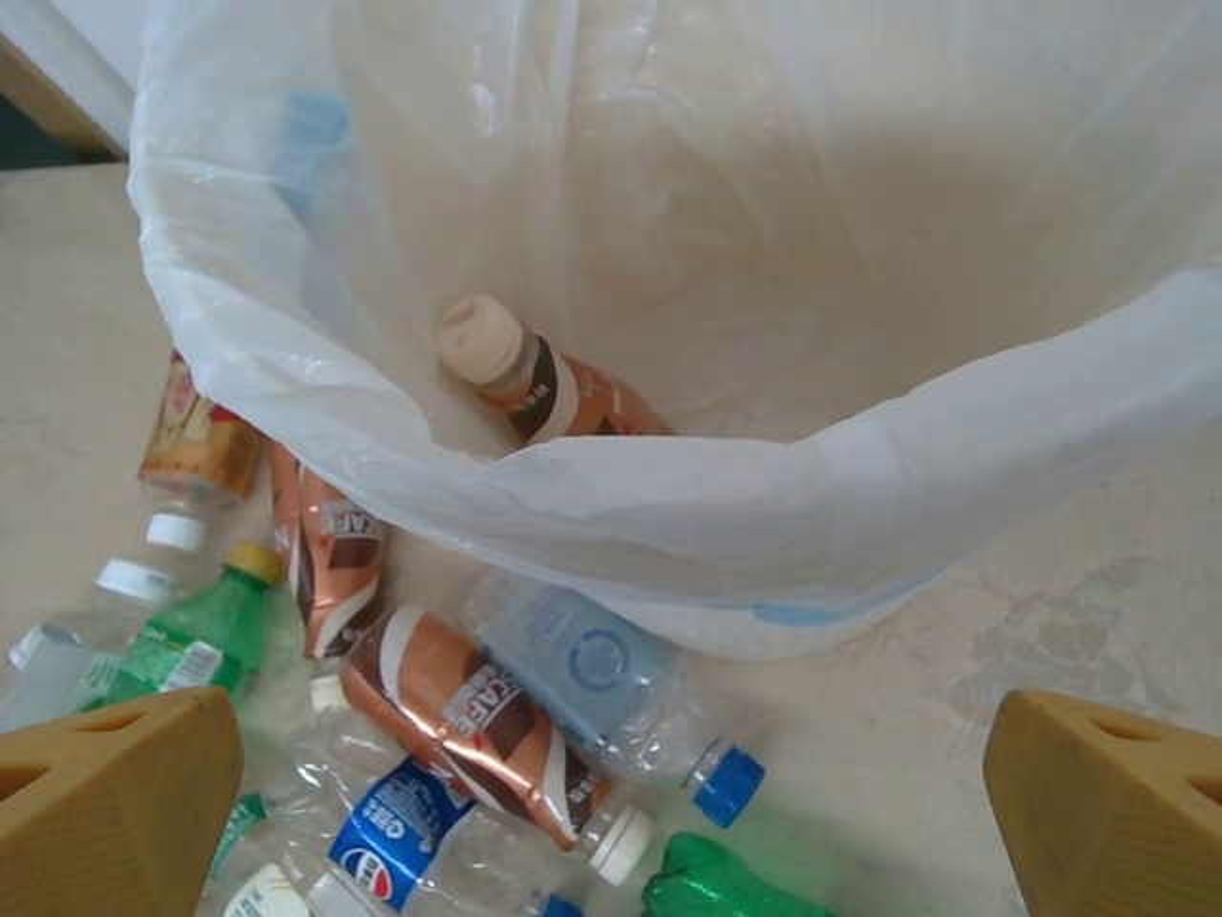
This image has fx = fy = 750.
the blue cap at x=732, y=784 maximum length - 3 centimeters
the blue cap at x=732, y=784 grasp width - 2 centimeters
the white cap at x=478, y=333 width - 3 centimeters
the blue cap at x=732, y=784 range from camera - 32 centimeters
